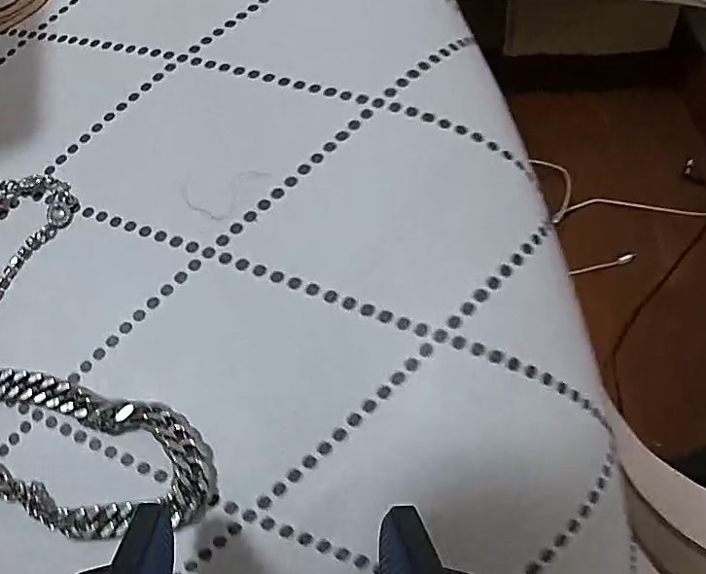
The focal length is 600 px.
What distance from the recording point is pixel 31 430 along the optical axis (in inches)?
5.45

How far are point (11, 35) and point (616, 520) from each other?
0.247 meters

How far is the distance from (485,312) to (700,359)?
0.575m

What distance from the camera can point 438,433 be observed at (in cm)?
13.9

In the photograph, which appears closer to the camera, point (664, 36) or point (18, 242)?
point (18, 242)

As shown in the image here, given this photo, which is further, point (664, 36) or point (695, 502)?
point (664, 36)

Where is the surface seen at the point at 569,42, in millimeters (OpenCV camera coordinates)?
(243, -274, 597)

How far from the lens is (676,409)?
0.574 m

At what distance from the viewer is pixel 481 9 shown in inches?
22.70

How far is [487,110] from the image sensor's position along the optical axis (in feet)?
0.547

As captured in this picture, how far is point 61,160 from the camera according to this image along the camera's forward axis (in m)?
0.162

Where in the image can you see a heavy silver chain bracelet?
(76, 448)

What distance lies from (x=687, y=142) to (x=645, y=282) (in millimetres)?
217

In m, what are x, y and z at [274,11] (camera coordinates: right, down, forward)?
(-0.022, -0.089, 0.178)

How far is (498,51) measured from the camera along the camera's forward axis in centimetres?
62.9

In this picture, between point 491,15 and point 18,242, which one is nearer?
point 18,242

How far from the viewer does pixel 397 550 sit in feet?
0.329

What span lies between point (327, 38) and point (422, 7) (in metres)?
0.033
